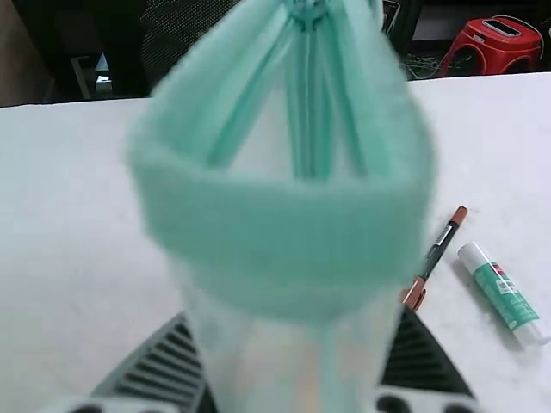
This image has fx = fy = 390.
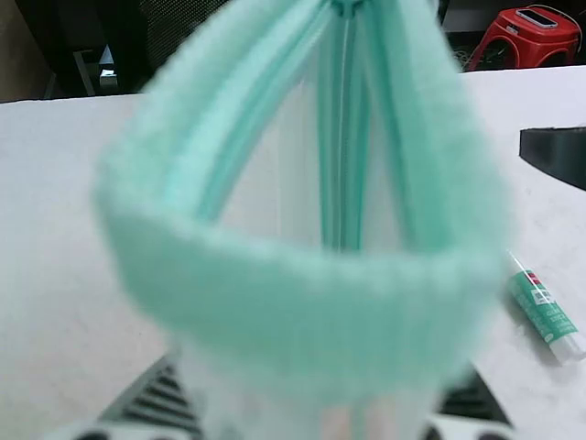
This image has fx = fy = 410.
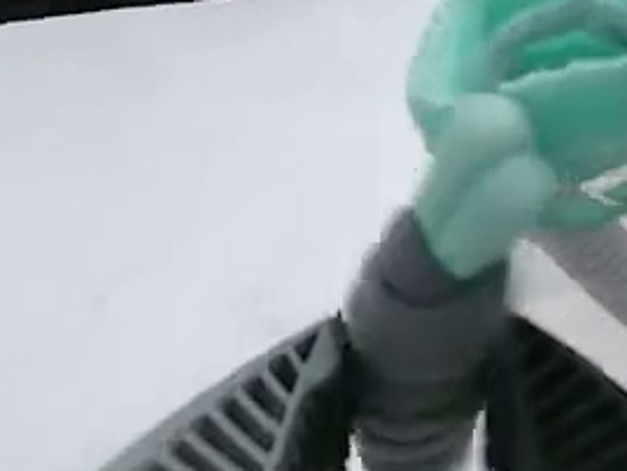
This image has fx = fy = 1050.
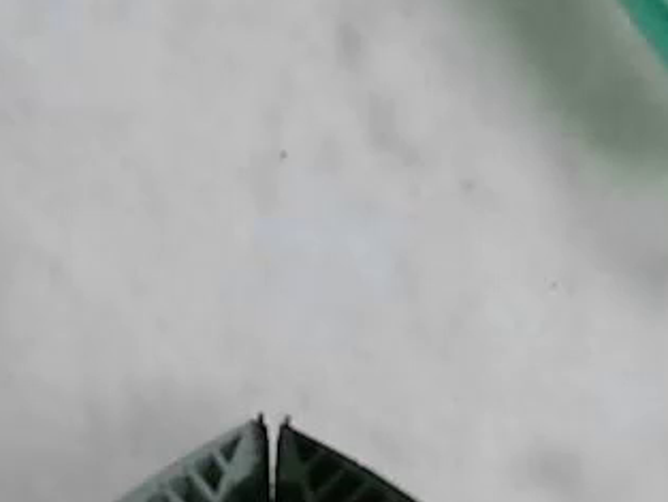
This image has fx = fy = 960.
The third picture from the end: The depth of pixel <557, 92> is four hundred seventy-seven millimetres.
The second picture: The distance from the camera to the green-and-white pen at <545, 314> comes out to two hundred fifty-five millimetres.
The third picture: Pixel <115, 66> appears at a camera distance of four hundred seventy-two millimetres.
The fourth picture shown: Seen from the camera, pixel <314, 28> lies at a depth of one hundred eighty-five millimetres.
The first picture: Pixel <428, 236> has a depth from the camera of three hundred fifteen millimetres.
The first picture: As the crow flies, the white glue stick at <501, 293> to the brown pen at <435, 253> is fifty-one millimetres.
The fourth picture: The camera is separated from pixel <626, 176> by one hundred eighty millimetres.
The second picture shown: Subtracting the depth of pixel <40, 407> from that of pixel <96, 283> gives fifty-seven millimetres.
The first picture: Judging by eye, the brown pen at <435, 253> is two hundred ninety-seven millimetres from the camera.
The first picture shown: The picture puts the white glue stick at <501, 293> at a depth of two hundred sixty-four millimetres.
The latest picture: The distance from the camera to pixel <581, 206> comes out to one hundred seventy-nine millimetres.
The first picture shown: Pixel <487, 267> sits two hundred seventy-nine millimetres from the camera.
